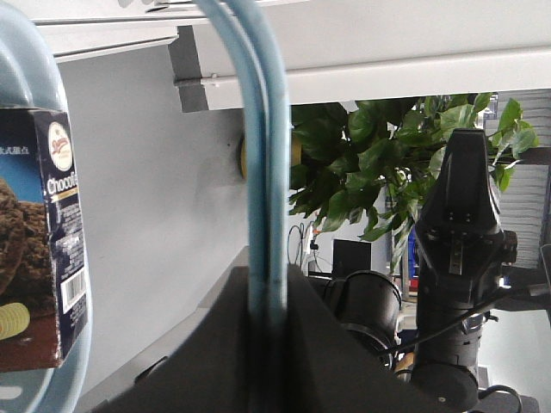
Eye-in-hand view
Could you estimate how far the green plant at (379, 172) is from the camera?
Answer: 161.9cm
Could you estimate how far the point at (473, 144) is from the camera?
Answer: 32.7cm
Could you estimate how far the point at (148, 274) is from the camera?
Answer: 146.1cm
